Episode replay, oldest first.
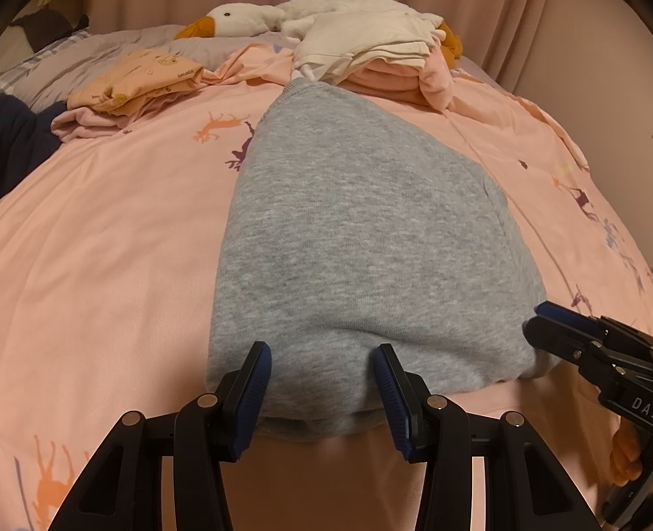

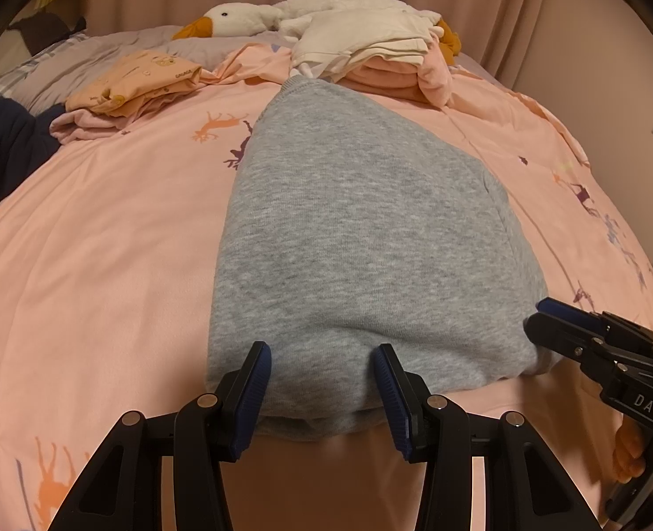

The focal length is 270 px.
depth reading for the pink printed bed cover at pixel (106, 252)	14.8 centimetres
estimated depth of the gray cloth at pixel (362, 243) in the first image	12.2 centimetres
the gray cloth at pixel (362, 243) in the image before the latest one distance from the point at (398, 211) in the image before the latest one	3.1 centimetres
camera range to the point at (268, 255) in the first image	11.4 centimetres
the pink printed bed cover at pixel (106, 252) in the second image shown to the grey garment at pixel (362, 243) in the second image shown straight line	17.5 centimetres
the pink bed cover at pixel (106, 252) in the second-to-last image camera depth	14.8 centimetres
